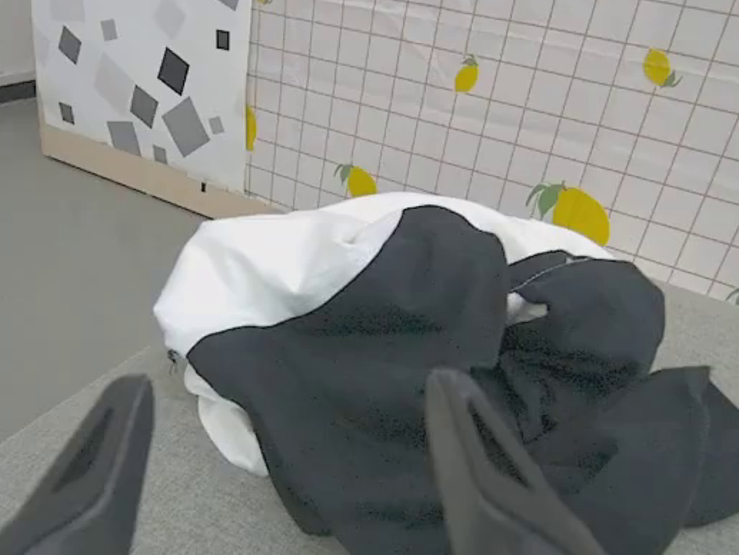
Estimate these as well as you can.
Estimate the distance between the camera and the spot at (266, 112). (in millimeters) Approximately 1216 millimetres
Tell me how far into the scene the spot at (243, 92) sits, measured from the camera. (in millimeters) Approximately 1219 millimetres
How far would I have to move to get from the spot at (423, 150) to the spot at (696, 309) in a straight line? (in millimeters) Approximately 679 millimetres
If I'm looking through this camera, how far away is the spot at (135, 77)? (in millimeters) Approximately 1311 millimetres
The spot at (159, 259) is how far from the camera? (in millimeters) Approximately 1189 millimetres
